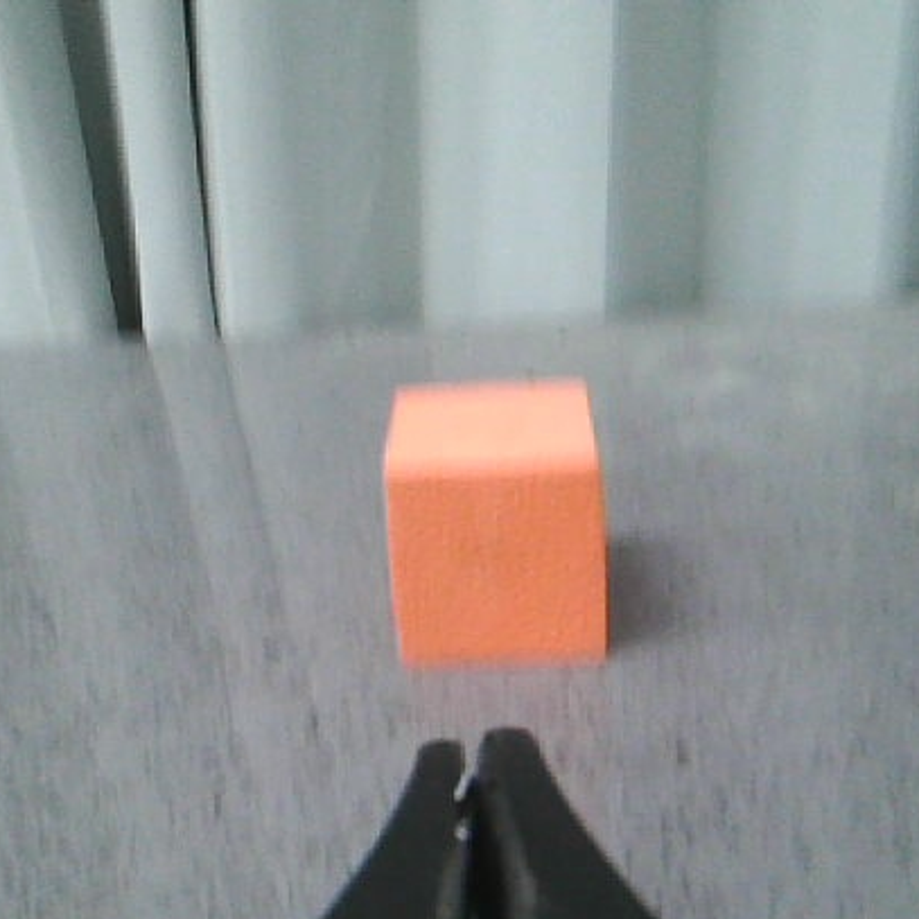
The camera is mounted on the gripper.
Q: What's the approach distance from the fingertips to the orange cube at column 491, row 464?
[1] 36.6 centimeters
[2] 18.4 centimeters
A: 2
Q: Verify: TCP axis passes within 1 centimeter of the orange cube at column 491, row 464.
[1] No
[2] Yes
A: 1
